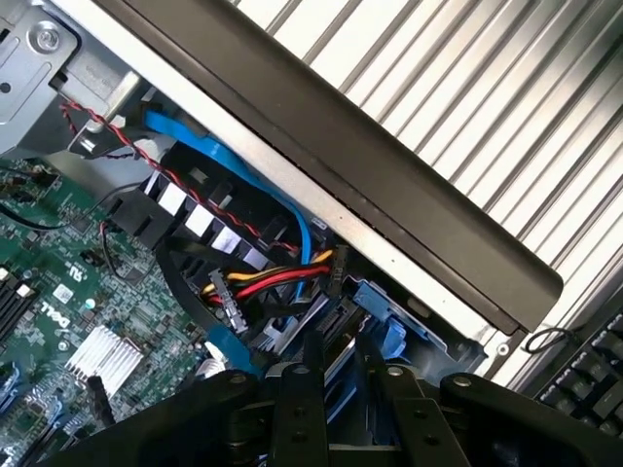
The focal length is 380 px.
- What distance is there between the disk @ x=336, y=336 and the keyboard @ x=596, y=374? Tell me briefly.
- The vector from the disk @ x=336, y=336 to the keyboard @ x=596, y=374 has a length of 0.261 meters.
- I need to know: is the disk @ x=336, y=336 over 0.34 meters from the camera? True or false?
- False
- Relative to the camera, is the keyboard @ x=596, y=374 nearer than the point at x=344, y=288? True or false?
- False
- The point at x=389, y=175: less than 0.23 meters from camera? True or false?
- True
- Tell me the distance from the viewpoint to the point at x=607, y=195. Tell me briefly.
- The z-distance from the camera to the point at x=607, y=195 is 0.334 meters.
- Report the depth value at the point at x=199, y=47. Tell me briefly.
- The distance from the camera to the point at x=199, y=47 is 0.155 meters.
